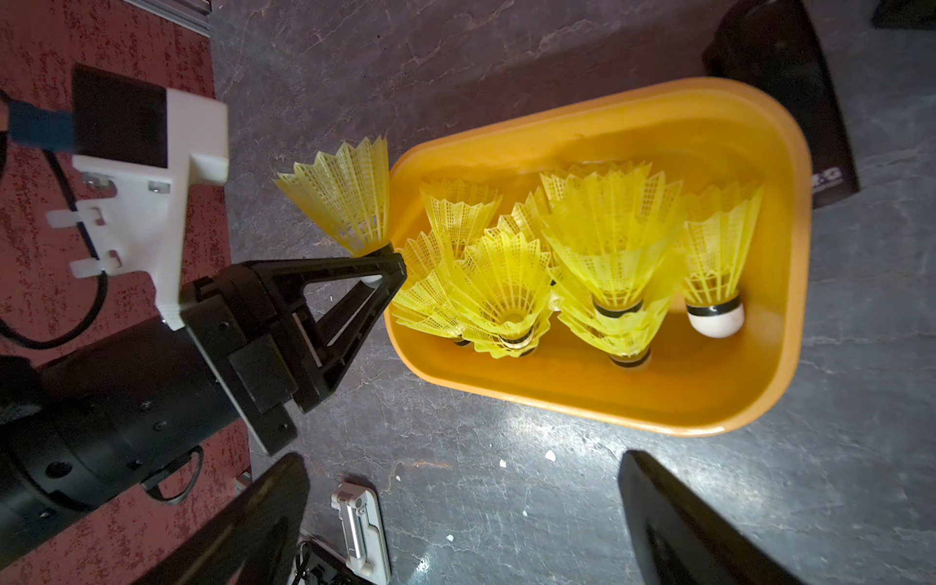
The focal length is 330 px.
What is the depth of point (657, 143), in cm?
19.2
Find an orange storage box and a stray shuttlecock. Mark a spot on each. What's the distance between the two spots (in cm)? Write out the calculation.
Orange storage box: at (710, 128), depth ~ 16.6 cm
Stray shuttlecock: at (502, 279), depth ~ 22.0 cm
Gap in the image plane ~ 12.0 cm
Depth gap = 22.0 - 16.6 = 5.4 cm
Distance = sqrt(gap in the image plane**2 + depth gap**2) = sqrt(12.0**2 + 5.4**2) = 13.2 cm
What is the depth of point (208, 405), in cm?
13.7
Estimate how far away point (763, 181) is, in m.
0.161
